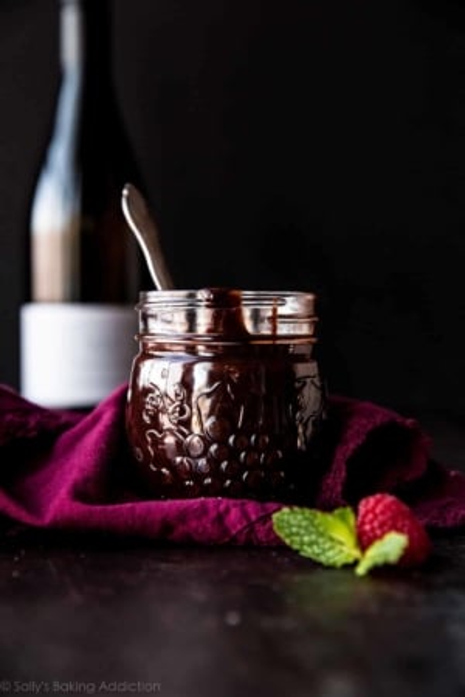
The raspberry @ (392, 522) width in meters?
Best guess: 0.021 m.
The embossed glass jar @ (225, 394) width in meters?
Best guess: 0.080 m.
The mint sprig @ (335, 538) width in meters?
Best guess: 0.022 m.
Going by actual dimensions, which is the bigger object here, the jar rim or the mint sprig @ (335, 538)?
Probably the jar rim.
Which is nearer in depth, the white bottle label or the jar rim?
That would be the jar rim.
